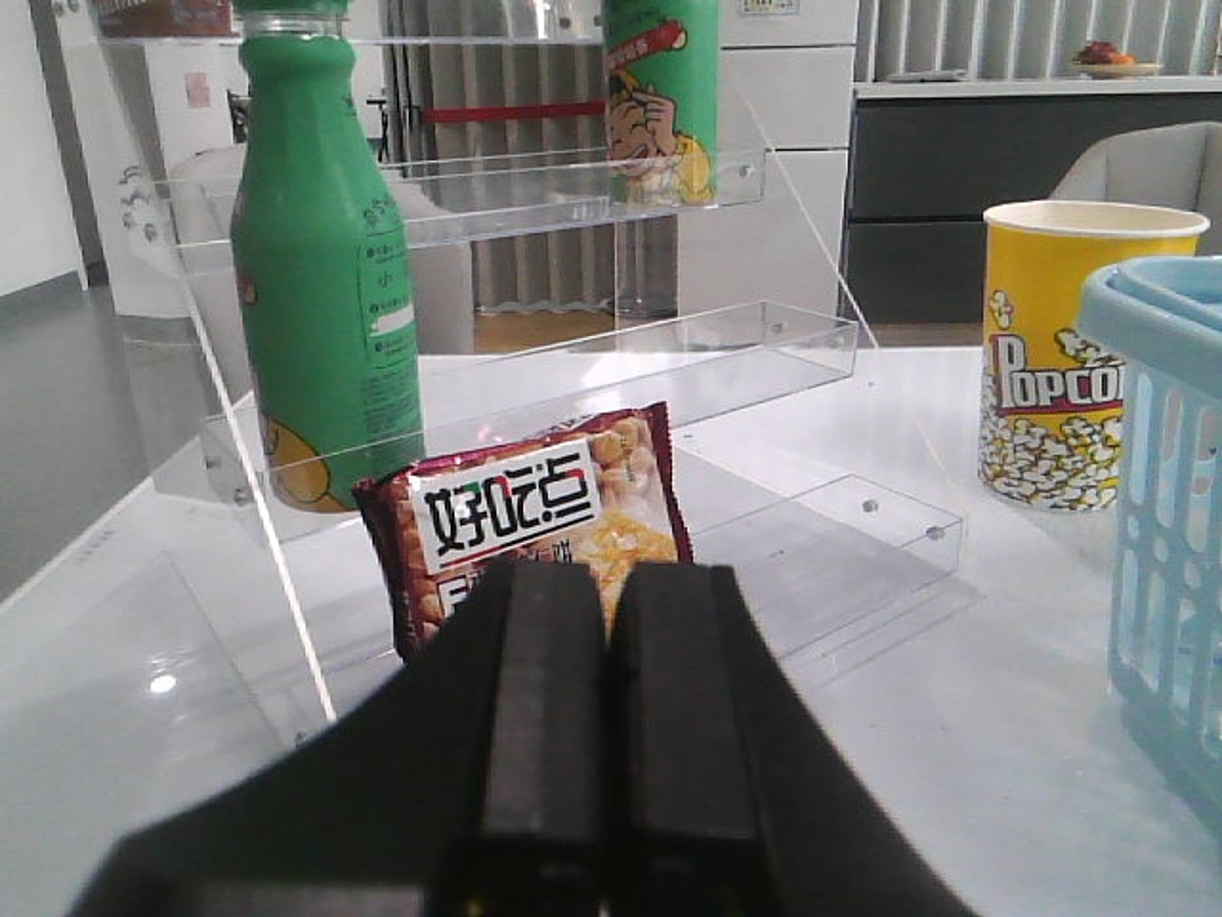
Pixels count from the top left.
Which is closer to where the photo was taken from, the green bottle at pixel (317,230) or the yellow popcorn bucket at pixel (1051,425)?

The green bottle

